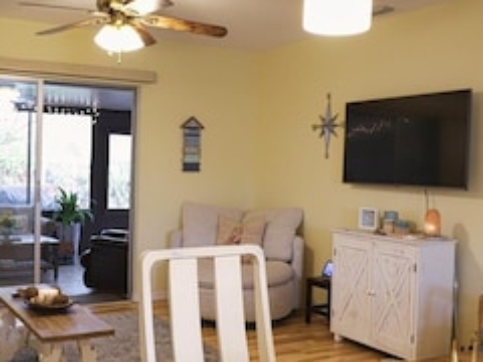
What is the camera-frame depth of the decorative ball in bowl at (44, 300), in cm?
355.9
